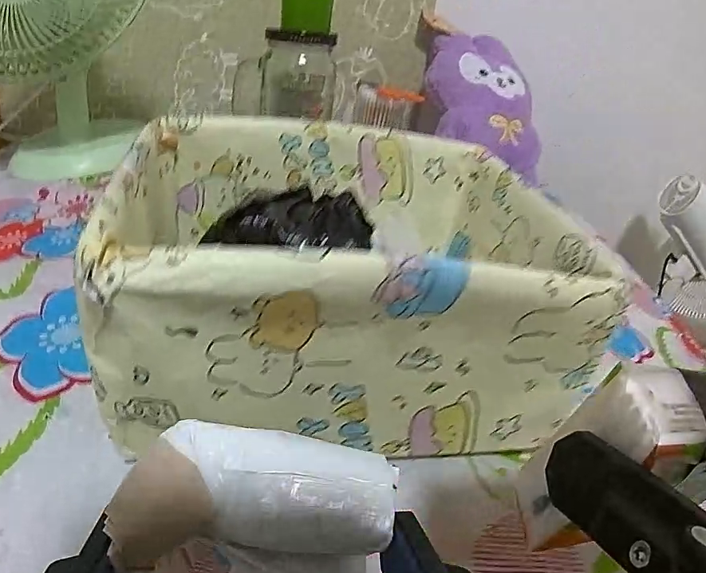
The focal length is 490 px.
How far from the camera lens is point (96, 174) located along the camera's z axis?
1.390 ft

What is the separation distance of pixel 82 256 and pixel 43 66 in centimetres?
34.7

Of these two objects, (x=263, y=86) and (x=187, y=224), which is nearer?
(x=187, y=224)

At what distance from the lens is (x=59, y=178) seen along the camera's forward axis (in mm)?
410

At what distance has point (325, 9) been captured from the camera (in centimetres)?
44.1

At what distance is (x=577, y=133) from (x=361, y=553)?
0.771 meters

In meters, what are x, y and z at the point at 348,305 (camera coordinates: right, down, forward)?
(-0.001, 0.006, 0.143)

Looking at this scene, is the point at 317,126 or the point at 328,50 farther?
the point at 328,50

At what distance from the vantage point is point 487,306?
0.507 ft

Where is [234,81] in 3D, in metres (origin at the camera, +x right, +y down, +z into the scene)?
(-0.137, -0.268, 0.579)

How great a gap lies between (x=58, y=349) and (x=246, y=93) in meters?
0.453

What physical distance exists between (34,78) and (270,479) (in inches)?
16.70

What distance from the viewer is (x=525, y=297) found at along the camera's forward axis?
15.6cm

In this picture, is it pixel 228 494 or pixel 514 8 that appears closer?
pixel 228 494

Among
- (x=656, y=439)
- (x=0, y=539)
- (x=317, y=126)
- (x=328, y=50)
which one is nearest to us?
(x=656, y=439)

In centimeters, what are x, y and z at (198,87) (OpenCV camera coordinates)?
(-18.2, -26.4, 57.4)

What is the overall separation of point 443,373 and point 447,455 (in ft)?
0.183

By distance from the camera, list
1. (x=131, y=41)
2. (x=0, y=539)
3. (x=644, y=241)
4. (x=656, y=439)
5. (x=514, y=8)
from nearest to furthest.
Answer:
(x=656, y=439) → (x=0, y=539) → (x=131, y=41) → (x=514, y=8) → (x=644, y=241)

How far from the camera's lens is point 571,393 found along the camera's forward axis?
0.643 ft

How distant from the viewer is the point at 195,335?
0.448 ft

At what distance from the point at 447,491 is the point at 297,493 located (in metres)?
0.111

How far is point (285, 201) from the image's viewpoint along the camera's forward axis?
0.708 feet

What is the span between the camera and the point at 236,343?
143 mm
